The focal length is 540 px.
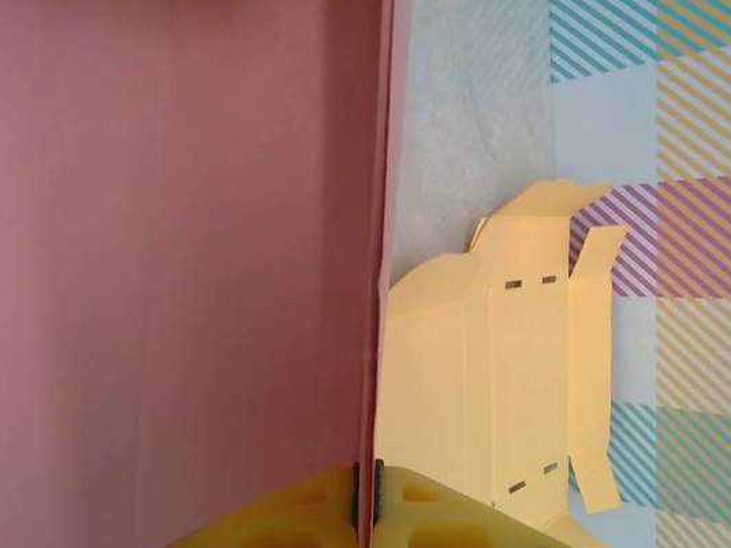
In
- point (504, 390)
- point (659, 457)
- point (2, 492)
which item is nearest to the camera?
point (2, 492)

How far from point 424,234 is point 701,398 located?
0.28 m

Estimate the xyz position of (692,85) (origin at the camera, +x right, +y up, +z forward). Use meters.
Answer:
(0.233, 0.134, 0.391)

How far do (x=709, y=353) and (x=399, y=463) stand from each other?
278 millimetres

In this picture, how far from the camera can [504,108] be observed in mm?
372

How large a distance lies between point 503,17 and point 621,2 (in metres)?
0.11

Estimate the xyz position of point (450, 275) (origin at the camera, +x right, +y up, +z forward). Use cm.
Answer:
(4.3, -0.1, 27.5)

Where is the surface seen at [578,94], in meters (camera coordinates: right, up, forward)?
(0.170, 0.143, 0.436)

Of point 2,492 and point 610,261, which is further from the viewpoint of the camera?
point 610,261

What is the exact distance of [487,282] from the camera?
346 millimetres

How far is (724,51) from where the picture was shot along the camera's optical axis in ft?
1.24

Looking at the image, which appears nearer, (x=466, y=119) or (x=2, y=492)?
(x=2, y=492)

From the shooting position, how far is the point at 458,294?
0.31 meters

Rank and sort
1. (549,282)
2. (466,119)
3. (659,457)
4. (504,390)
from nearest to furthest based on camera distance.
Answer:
1. (466,119)
2. (504,390)
3. (549,282)
4. (659,457)

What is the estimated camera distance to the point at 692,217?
1.308 feet

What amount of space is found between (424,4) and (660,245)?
10.23 inches

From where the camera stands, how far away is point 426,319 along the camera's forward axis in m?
0.29

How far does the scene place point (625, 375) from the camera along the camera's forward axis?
0.44 metres

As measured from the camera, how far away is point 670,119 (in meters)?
0.40

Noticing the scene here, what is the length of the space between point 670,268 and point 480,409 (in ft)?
0.64

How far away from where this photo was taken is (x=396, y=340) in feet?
0.87
